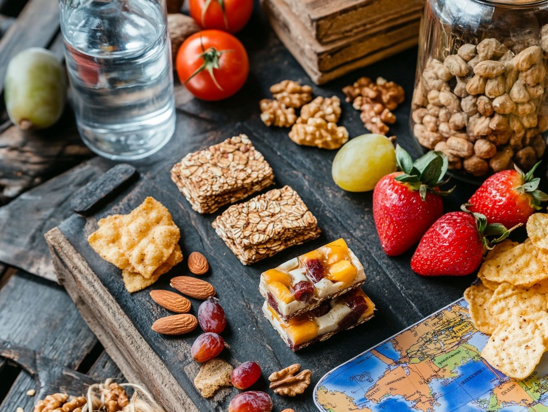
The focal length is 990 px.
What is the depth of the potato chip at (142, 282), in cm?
55.8
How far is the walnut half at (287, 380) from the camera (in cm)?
52.0
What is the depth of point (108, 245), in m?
0.562
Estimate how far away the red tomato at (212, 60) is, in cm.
62.8
